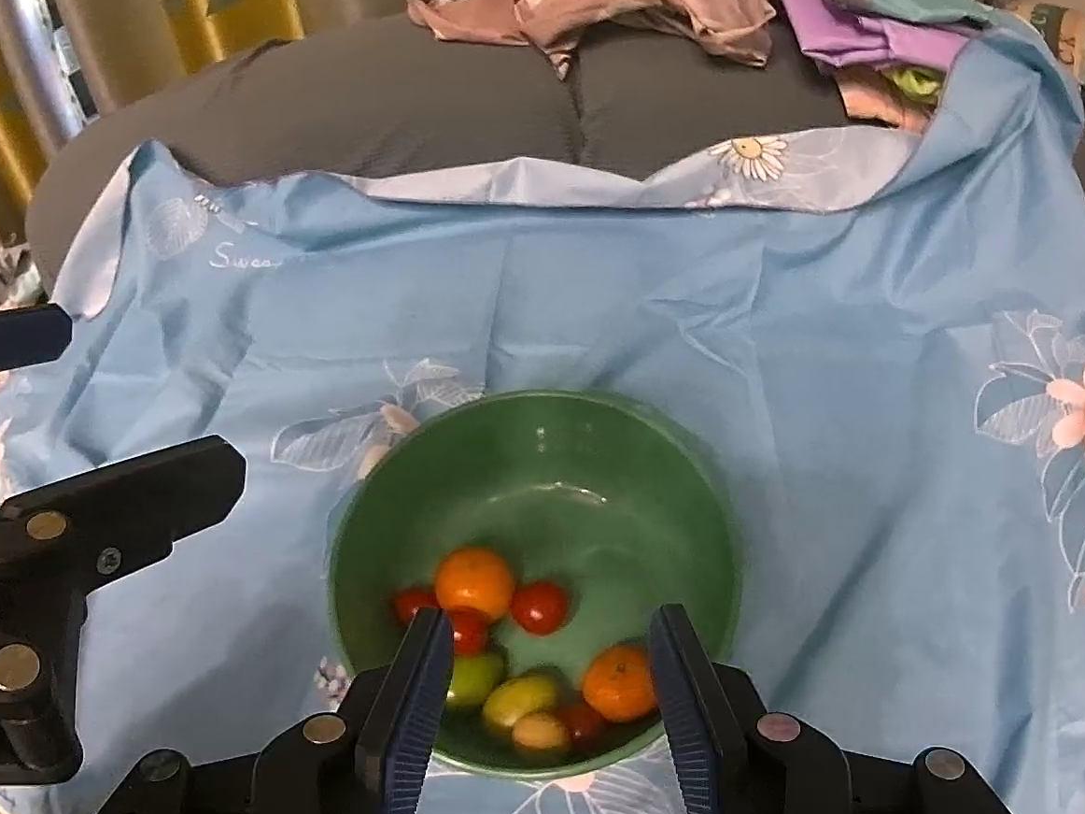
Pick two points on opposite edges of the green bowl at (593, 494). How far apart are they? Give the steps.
True size ~ 20.5 cm
Edge pixels: (342, 519), (735, 558)
Apparent size = sqrt((735 - 342)**2 + (558 - 519)**2) = 395 px
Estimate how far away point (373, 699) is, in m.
0.087
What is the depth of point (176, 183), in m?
0.482
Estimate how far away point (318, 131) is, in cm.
48.1
